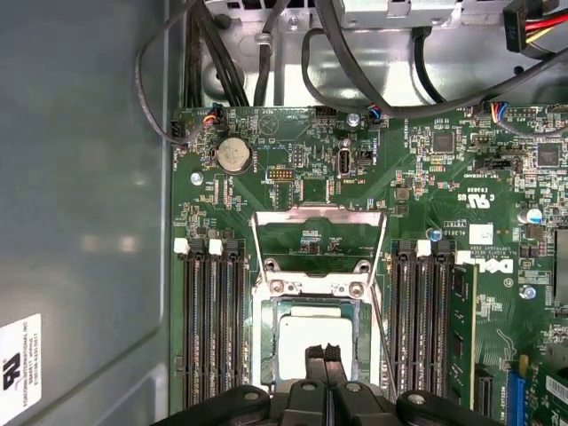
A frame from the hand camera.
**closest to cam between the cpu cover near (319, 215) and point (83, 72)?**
point (83, 72)

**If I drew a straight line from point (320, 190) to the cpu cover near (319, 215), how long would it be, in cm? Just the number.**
1.7

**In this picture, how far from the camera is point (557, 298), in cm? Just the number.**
19.6

